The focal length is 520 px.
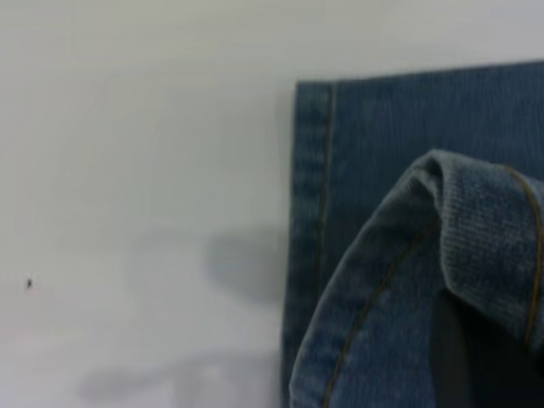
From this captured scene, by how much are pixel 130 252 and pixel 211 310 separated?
3.8cm

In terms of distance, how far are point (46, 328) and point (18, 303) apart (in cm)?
1.4

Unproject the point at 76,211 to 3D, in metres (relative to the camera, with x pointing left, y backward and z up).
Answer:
(0.077, -0.201, -0.001)

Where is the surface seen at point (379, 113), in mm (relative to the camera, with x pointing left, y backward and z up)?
(-40, -202, 37)

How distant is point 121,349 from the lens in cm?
18.8

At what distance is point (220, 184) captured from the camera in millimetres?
207

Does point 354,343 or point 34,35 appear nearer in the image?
point 354,343

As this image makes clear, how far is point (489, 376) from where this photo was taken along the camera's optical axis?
88 millimetres

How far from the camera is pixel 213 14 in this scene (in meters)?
0.22

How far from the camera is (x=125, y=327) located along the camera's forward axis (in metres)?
0.19

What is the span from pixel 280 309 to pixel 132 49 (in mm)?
124

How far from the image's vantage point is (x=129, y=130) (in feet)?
0.69

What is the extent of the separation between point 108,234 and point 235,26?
0.10 meters

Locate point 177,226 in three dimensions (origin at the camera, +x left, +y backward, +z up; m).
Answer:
(0.039, -0.201, -0.007)

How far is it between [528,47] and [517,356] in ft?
0.54

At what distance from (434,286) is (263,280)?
0.06 metres

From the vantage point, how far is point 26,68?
8.53 inches

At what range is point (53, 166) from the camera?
0.21 metres

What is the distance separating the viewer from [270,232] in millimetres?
202
